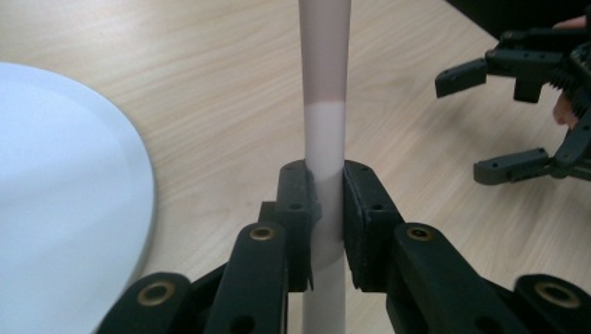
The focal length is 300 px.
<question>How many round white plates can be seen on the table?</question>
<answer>There is one round white plate.</answer>
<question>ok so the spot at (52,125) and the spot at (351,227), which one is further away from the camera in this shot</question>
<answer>The spot at (52,125)</answer>
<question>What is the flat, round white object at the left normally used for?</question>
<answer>Serving or holding food</answer>
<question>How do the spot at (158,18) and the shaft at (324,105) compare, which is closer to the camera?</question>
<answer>The shaft at (324,105)</answer>
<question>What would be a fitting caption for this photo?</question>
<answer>Black gripper holding a pale rod above a wooden table</answer>
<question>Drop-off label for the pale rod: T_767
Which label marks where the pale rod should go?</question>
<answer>T_767</answer>
